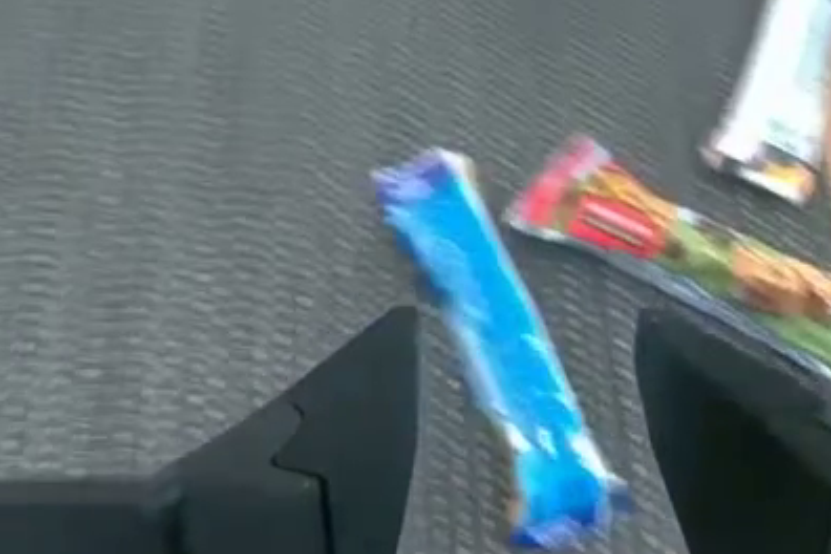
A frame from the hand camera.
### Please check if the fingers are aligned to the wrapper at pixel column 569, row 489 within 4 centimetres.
no

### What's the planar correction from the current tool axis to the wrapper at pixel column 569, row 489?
right by 2.1 centimetres, down by 8.5 centimetres

